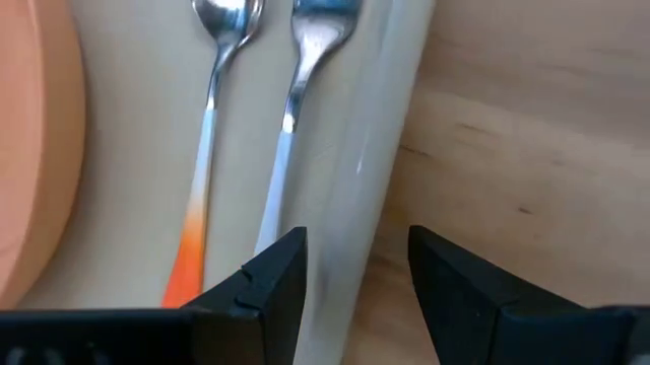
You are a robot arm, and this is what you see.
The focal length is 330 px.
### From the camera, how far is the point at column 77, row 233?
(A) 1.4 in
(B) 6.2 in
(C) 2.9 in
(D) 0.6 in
(B)

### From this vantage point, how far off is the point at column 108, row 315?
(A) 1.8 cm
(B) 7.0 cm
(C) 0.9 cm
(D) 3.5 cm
(D)

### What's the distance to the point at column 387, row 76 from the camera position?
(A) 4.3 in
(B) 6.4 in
(A)

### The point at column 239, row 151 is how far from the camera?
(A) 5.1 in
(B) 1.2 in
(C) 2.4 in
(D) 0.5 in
(A)

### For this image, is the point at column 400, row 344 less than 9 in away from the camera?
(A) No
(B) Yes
(B)

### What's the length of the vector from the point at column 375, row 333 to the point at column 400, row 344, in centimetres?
0.9 cm

